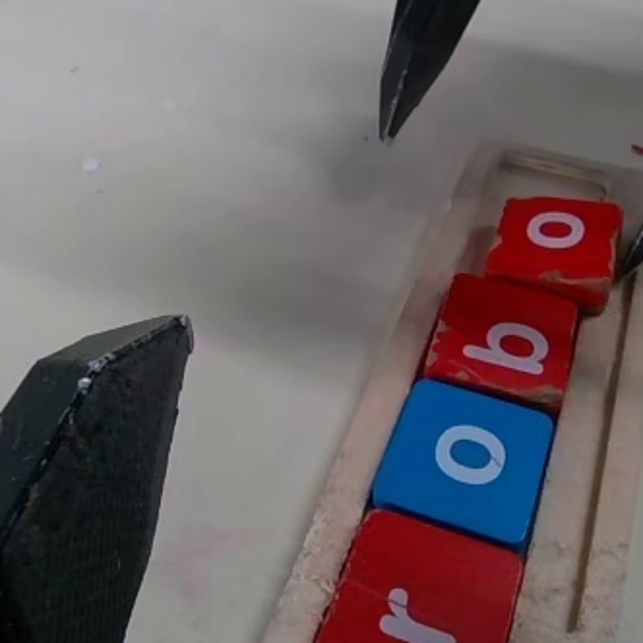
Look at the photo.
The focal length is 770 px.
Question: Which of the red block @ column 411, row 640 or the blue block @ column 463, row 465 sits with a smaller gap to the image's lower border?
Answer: The red block.

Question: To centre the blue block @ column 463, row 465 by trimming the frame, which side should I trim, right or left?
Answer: Left.

